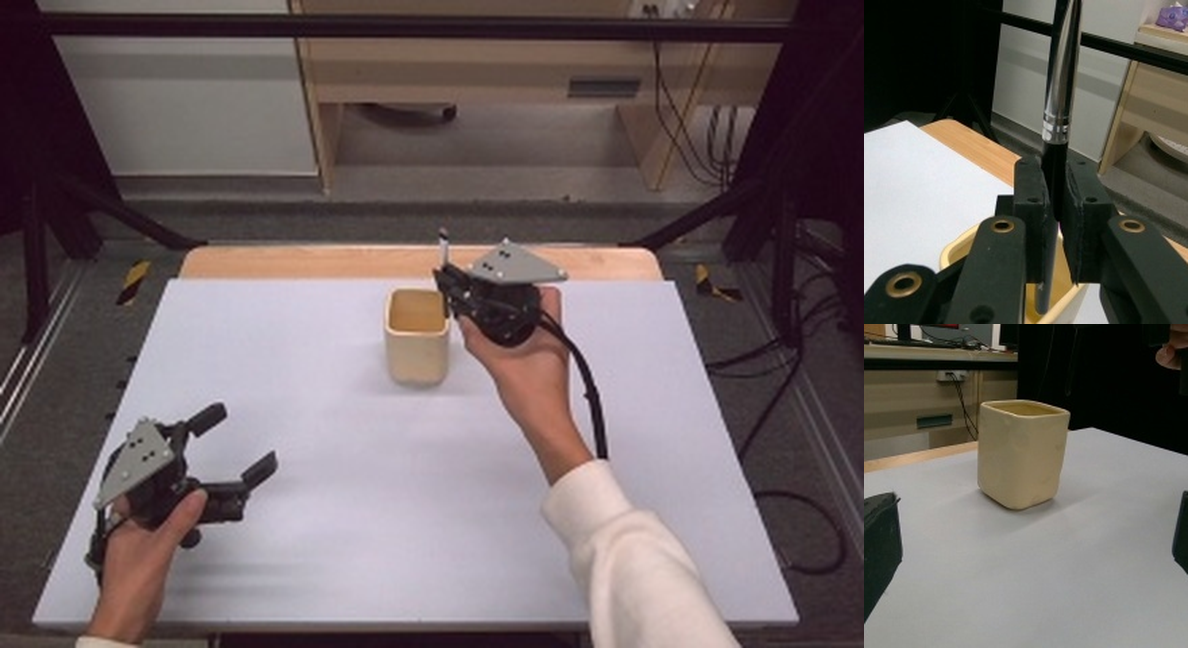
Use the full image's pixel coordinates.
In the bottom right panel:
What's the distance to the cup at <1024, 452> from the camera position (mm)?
298
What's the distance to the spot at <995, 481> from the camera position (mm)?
327
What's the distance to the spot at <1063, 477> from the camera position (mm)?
439
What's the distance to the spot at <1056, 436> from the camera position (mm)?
318
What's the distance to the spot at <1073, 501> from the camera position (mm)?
374
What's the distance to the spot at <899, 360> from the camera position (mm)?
1043
